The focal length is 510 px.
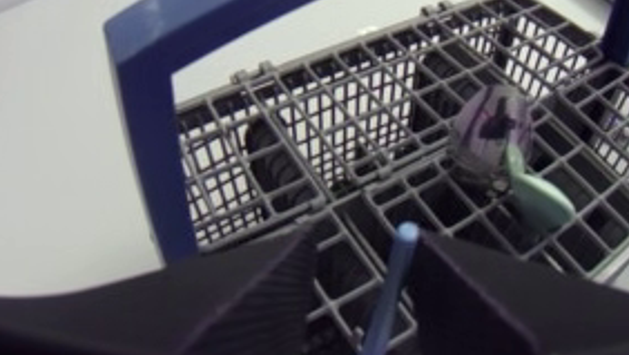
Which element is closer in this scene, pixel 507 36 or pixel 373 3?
pixel 507 36

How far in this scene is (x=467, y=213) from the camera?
0.552 ft

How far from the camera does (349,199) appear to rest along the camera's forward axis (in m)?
0.168

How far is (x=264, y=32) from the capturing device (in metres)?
0.425

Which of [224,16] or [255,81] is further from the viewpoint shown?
[255,81]

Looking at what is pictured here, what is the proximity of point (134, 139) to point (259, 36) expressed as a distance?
0.344 meters

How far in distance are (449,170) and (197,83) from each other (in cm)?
26.6

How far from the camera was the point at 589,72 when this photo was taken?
0.206m

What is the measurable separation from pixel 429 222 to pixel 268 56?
0.897 ft

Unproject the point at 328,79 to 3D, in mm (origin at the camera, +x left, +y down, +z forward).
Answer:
(-6, -43, 219)

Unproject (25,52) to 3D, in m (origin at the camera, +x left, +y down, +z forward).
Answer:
(0.285, -0.111, 0.426)

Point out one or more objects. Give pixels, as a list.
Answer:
- blue stick (382, 331)

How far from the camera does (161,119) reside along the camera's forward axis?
9.7 cm

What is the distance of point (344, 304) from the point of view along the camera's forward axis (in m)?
0.148

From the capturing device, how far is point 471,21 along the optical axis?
24.1 centimetres

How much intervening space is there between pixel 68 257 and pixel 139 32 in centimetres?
25.4

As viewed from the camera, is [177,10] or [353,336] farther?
[353,336]

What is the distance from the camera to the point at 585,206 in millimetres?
168
